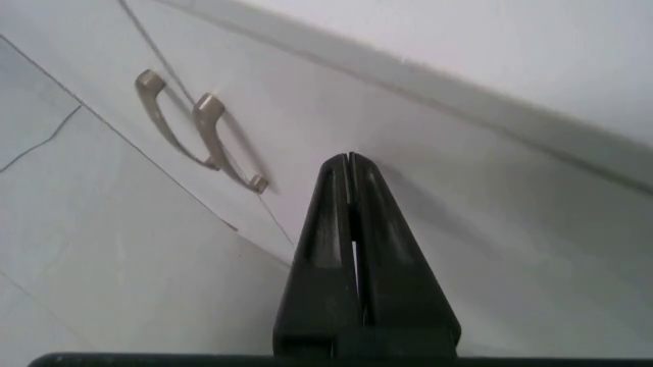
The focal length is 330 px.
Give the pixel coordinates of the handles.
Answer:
[210, 128]

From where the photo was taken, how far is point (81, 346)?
727 millimetres
